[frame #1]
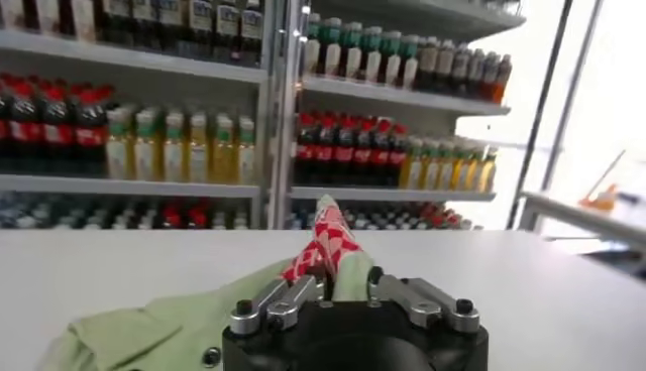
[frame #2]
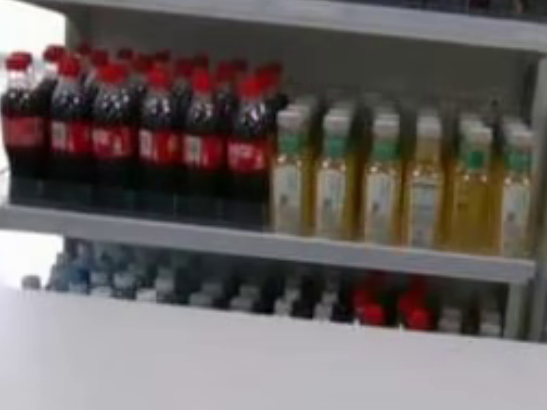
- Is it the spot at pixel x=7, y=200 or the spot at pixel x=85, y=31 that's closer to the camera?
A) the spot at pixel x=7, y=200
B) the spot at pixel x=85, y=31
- A
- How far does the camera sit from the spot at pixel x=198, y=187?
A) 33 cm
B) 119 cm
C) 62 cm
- B
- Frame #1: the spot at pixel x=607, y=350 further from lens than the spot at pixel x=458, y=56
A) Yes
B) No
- B
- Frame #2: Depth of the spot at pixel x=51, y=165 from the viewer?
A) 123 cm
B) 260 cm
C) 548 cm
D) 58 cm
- A
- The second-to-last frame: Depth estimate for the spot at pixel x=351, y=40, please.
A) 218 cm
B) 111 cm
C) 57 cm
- B
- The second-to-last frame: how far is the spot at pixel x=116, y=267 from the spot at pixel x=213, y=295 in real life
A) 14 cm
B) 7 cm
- A
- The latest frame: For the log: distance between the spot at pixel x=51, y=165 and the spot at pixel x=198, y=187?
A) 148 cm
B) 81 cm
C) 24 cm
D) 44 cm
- C
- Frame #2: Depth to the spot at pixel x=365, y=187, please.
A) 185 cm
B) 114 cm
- B
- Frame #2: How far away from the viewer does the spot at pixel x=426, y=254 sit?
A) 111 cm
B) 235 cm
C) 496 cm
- A
